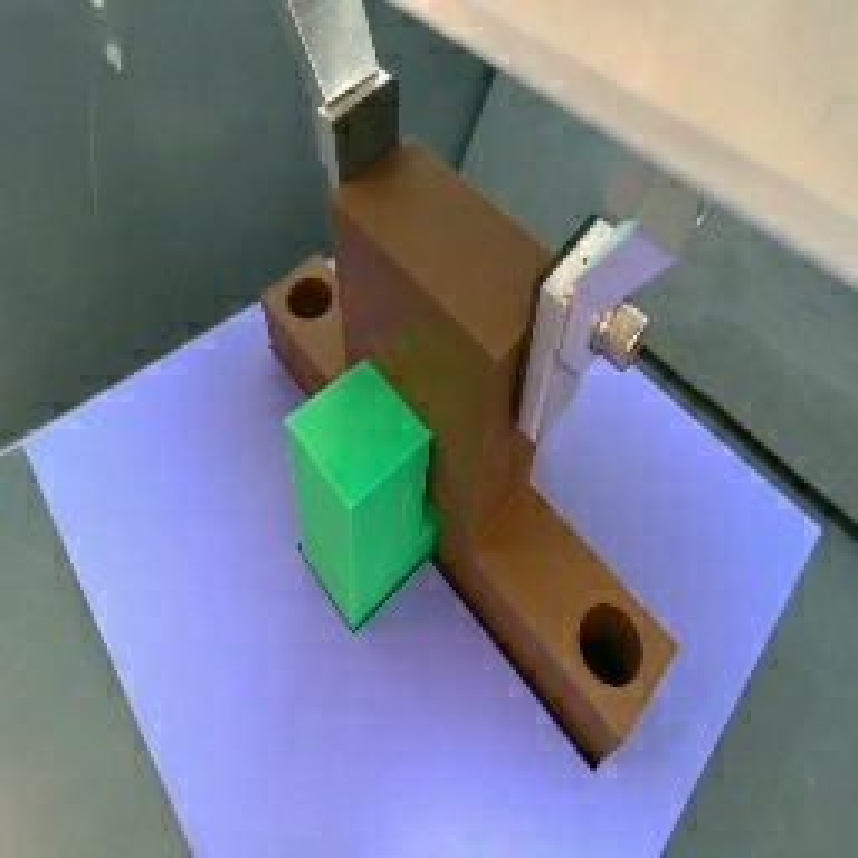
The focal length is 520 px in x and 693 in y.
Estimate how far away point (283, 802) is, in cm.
14.9
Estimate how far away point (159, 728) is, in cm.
15.5
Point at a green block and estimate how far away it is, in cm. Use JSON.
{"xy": [360, 454], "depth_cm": 14.6}
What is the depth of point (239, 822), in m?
0.14
